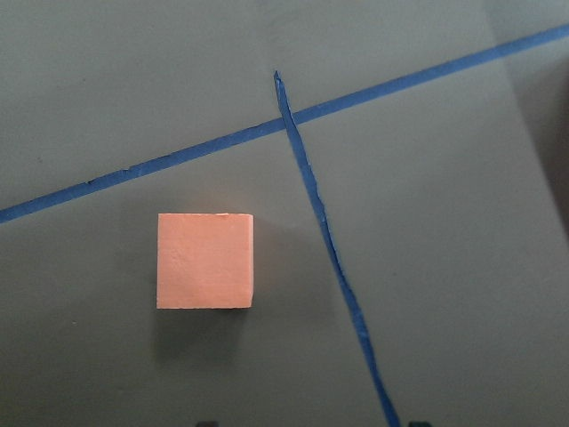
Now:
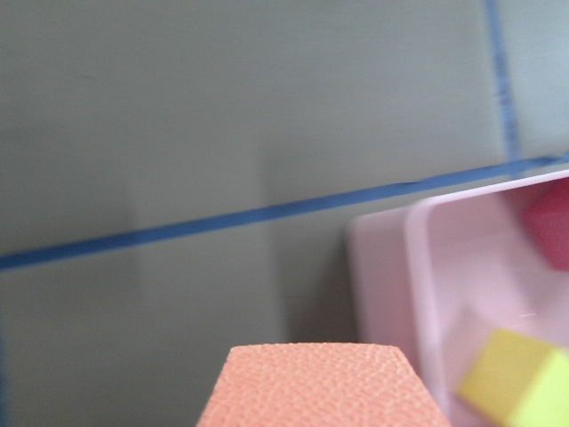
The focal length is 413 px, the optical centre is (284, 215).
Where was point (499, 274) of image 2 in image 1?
out of view
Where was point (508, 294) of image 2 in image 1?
out of view
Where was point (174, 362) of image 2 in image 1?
[393, 189]
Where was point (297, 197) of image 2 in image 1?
[480, 46]
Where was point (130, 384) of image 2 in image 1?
[360, 207]
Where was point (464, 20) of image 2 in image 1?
out of view
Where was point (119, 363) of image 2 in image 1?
[351, 191]
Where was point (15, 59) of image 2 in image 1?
out of view
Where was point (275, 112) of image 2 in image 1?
out of view
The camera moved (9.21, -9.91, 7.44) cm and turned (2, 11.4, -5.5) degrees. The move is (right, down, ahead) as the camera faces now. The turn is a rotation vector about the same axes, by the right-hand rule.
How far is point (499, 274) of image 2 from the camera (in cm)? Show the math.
Same point in image 1: out of view, so can't triangulate
Depth by eye: about 32.3 cm
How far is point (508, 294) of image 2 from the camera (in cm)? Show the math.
Same point in image 1: out of view, so can't triangulate
Depth by eye: about 32.5 cm
